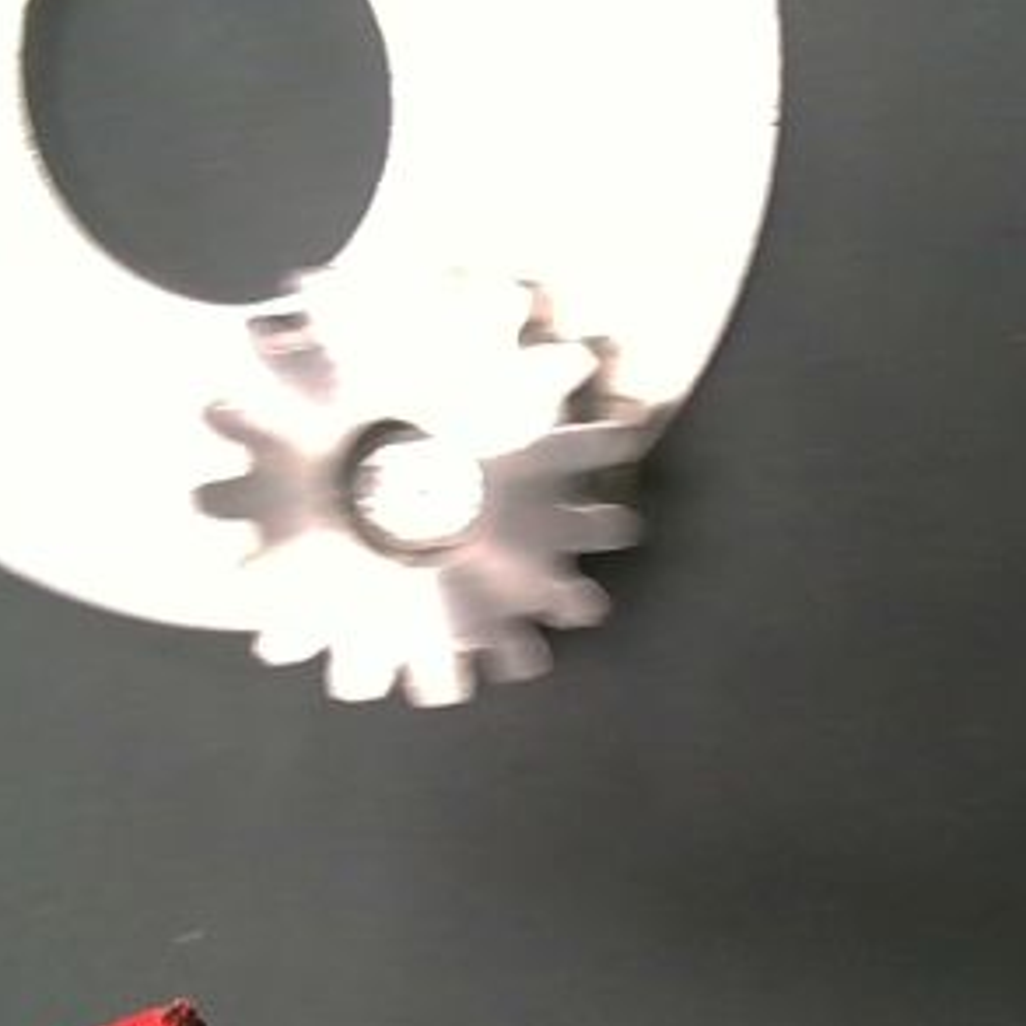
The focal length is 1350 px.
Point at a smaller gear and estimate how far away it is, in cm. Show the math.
Location: (439, 449)
Edge pixels: (245, 474), (625, 506)
Apparent size = sqrt((625 - 245)^2 + (506 - 474)^2) = 381 px
Real size: about 4.3 cm
Depth = focal length * real size / apparent size = 1350 * 4.3 / 381 = 15.2 cm
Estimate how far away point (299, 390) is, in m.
0.149
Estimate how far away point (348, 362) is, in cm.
14.8
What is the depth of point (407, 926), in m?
0.205
